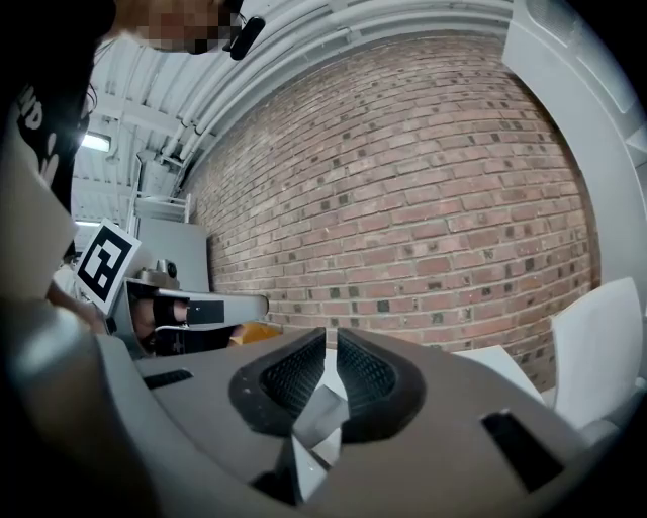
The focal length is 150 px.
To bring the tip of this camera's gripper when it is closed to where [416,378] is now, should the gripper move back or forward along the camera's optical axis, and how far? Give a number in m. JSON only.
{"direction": "back", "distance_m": 0.059}

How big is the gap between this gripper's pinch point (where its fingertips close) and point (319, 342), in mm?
12

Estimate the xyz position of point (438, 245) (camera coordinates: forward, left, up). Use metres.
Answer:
(0.420, -0.347, 0.029)

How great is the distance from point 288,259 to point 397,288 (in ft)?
1.540

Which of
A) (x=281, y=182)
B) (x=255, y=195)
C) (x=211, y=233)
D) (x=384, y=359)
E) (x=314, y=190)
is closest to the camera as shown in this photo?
(x=384, y=359)

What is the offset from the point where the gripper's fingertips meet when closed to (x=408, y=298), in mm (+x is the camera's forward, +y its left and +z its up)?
(351, -272, -93)

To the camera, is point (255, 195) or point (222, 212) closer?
point (255, 195)

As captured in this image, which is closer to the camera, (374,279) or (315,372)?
(315,372)

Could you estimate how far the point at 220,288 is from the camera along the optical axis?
0.983 m

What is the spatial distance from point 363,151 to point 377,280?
50.1 cm

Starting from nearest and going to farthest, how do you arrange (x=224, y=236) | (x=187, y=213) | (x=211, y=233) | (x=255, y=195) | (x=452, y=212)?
(x=452, y=212) → (x=255, y=195) → (x=224, y=236) → (x=211, y=233) → (x=187, y=213)

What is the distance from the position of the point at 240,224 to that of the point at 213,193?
60.4 cm

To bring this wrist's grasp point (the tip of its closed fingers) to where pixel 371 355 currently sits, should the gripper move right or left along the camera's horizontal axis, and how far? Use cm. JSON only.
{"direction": "right", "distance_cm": 3.0}

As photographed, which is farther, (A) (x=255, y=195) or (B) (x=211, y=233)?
(B) (x=211, y=233)

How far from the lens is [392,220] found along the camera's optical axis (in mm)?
485

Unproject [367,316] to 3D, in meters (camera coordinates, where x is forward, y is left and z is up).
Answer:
(0.518, -0.142, -0.222)

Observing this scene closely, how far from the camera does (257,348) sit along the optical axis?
0.073 m

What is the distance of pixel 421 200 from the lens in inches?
17.43

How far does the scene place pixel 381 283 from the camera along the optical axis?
500 millimetres

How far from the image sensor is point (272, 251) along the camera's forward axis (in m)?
0.731

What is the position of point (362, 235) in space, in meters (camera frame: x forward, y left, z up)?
(0.535, -0.123, 0.069)

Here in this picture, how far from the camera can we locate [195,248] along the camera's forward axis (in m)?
0.891

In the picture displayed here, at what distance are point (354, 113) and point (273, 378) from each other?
865mm

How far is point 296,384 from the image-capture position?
0.240 feet

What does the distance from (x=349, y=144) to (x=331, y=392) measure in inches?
32.86

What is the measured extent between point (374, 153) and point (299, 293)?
25.73 inches

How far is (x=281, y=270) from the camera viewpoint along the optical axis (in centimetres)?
70.2
